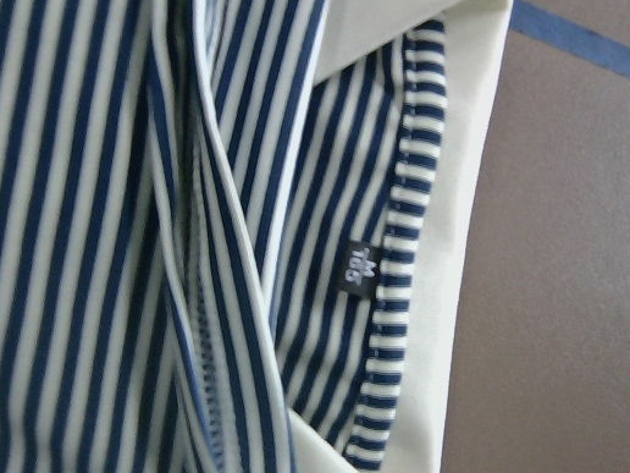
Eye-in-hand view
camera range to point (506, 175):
7.4 in
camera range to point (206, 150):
5.5 in
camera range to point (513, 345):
7.5 in
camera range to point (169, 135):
5.5 in
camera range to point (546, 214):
7.7 in
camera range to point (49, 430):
5.5 in
